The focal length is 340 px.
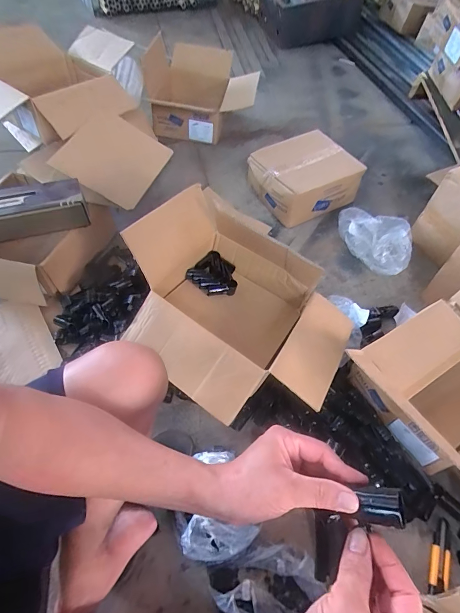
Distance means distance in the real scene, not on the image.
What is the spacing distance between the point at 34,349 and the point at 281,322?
0.644m

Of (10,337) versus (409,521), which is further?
(10,337)

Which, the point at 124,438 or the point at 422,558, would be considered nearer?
the point at 124,438

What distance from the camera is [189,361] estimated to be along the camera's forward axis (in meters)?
0.718

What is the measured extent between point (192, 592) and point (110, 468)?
18.39 inches

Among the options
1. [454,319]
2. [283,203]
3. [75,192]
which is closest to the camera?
[454,319]

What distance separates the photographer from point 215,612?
2.003 ft

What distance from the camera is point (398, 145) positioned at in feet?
5.491

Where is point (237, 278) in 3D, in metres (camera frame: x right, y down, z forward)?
(0.021, -0.078, 0.949)

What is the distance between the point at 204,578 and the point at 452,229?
113.5 centimetres

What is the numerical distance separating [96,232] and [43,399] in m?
0.768

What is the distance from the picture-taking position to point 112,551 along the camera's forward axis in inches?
22.29

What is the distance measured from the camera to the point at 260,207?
1.217 m

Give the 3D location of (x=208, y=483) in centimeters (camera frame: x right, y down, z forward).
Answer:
(-2.1, 17.3, 33.1)

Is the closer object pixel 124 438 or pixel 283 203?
pixel 124 438

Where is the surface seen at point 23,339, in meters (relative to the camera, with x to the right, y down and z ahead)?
(-0.558, 0.088, 0.914)

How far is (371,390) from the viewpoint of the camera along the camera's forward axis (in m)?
0.756

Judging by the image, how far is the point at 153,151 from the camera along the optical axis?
1127mm

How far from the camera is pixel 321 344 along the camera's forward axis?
0.783m

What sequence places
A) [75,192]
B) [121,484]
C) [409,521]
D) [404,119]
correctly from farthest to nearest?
1. [404,119]
2. [75,192]
3. [409,521]
4. [121,484]

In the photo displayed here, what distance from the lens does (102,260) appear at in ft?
3.469

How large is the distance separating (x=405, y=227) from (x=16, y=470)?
111.7 centimetres

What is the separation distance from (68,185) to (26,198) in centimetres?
11.5
